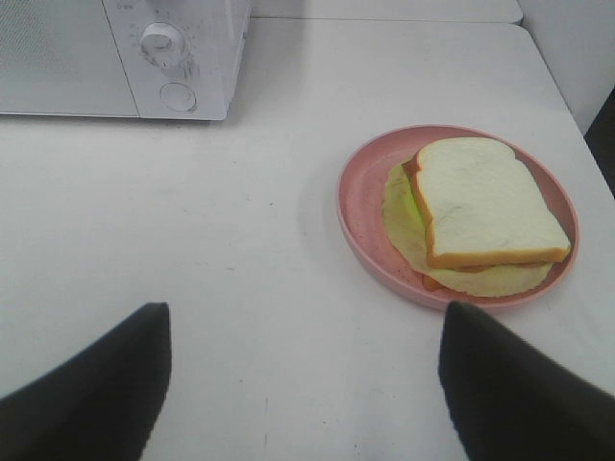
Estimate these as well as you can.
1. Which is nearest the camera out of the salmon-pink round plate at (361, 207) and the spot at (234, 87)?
the salmon-pink round plate at (361, 207)
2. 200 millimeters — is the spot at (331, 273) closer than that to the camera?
No
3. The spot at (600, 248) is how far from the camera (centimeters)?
43.7 centimeters.
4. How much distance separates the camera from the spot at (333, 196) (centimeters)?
Approximately 47.0 centimeters.
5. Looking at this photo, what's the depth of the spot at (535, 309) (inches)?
Close to 15.6 inches.
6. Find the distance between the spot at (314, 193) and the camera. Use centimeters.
It's about 47.3 centimeters away.
